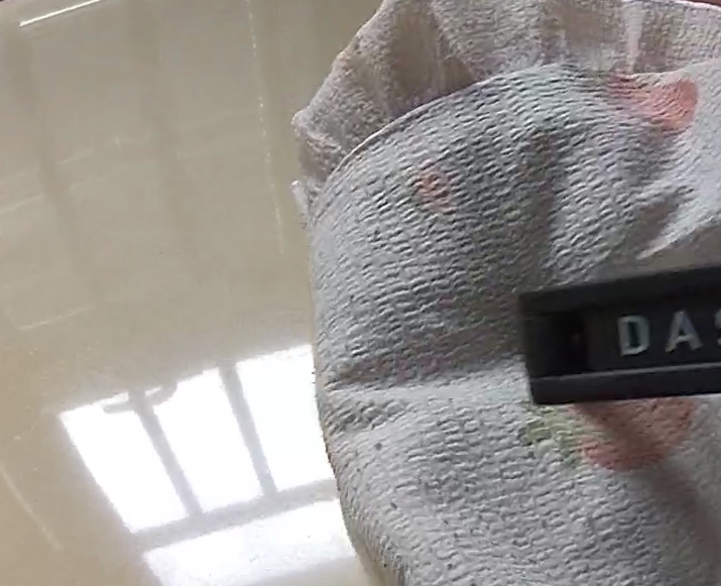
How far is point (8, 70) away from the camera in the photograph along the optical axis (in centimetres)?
46.7

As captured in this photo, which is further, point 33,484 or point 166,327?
point 166,327

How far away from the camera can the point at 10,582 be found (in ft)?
0.586

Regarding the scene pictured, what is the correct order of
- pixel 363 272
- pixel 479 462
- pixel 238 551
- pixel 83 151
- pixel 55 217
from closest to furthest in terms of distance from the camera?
pixel 479 462 < pixel 363 272 < pixel 238 551 < pixel 55 217 < pixel 83 151

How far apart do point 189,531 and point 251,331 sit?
7.2cm

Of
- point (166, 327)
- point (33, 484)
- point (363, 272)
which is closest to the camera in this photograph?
point (363, 272)

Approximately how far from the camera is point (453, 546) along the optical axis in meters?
0.127

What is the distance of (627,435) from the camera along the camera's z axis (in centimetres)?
13.1

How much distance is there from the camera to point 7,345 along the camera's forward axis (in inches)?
9.83

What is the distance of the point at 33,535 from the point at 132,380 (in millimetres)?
58

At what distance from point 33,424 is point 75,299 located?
0.057 m

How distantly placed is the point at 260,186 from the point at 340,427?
171 mm

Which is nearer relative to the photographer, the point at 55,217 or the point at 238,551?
the point at 238,551

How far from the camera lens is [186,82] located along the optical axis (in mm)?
394

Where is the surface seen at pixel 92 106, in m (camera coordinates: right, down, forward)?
(-0.150, -0.105, 0.389)

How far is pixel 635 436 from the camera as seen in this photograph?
5.17 inches

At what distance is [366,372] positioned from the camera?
15.0 centimetres

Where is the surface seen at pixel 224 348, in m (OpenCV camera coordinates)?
(-0.043, 0.016, 0.233)

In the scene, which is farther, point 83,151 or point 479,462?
point 83,151

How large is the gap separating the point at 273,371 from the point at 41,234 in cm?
14.3

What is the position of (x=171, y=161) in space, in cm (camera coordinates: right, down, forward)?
(-8.5, -6.0, 32.8)

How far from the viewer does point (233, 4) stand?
1.611ft
